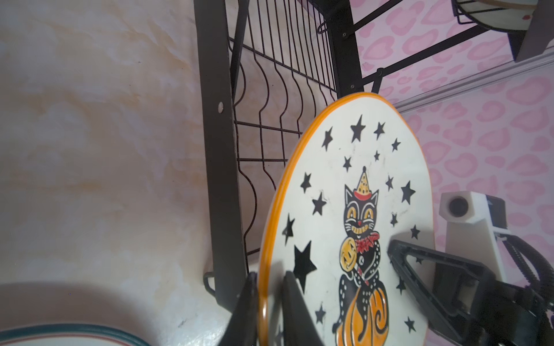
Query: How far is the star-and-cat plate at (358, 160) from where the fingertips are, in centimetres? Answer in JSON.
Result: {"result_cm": 10.6}
